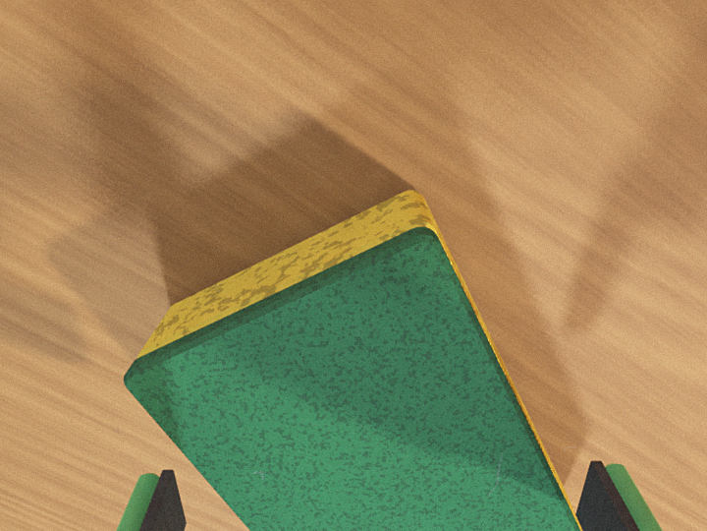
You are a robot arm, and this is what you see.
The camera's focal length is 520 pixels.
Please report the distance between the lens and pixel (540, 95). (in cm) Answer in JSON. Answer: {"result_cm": 10.6}
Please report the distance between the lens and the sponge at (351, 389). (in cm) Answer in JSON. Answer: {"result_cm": 10.2}
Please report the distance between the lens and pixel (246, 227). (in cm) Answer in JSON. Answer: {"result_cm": 11.9}
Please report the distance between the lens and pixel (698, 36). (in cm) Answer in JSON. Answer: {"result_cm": 10.1}
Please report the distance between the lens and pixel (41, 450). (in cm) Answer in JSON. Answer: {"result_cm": 14.9}
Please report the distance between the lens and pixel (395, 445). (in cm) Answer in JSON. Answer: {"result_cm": 10.8}
